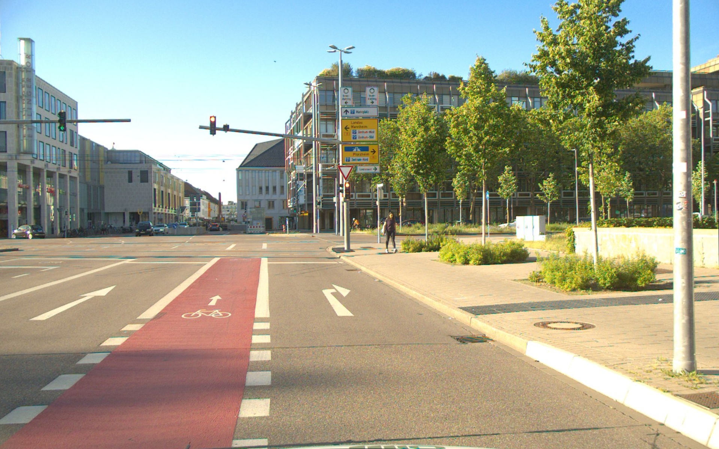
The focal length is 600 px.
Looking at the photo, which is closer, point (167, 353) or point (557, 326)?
point (167, 353)

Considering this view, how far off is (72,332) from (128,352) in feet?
5.71

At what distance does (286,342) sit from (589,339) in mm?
3717

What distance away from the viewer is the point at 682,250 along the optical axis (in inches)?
211

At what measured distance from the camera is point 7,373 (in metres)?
6.18

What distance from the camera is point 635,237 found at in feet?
59.2

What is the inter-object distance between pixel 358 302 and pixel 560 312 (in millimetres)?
4006

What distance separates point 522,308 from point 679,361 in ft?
13.6

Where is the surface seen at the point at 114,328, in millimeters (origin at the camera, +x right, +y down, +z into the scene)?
(-3631, 1488, 8760)

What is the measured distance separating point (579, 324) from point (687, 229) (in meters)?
2.97

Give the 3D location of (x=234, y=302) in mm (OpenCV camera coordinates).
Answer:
(-2496, 1489, 11526)

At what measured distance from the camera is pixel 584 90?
1278cm

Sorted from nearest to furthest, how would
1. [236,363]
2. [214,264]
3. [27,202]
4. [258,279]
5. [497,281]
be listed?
1. [236,363]
2. [497,281]
3. [258,279]
4. [214,264]
5. [27,202]

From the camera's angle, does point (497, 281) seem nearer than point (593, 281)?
No

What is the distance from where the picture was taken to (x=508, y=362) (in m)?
6.70

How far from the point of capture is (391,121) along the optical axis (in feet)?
253

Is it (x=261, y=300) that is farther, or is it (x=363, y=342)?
(x=261, y=300)

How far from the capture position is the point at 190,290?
44.6 ft

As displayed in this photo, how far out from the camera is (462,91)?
19640 millimetres

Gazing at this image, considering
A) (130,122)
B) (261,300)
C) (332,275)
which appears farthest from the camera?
(130,122)

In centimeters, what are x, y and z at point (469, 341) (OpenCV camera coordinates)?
(139, 153, 804)

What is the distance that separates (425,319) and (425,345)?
206 cm

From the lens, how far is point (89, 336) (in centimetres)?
803
